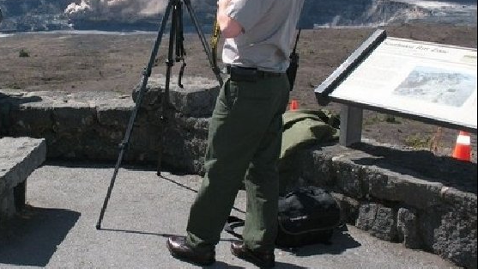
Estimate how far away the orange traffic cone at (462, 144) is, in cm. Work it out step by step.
Opposite edges: (464, 131), (461, 160)
True span ≈ 27.8 cm
Apparent span = √((464 − 461)² + (160 − 131)²) = 29 px
Focal length ≈ 670 px
Distance from the camera = focal length × true span / apparent span = 670 × 27.8 / 29 = 642.3 cm
